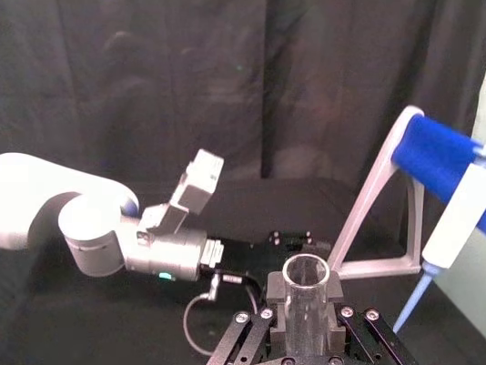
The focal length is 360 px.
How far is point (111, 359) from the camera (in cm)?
40.1
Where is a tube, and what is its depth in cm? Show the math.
Pixel: (306, 271)
Edge pixels: (285, 305), (326, 304)
Span in pixels = √((326 - 285)² + (305 - 304)²) = 41 px
Physical span ≈ 1.6 cm
Depth = focal length · physical span / span in pixels = 360 · 1.6 / 41 = 14.0 cm
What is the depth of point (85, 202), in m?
0.380
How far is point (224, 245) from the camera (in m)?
0.411
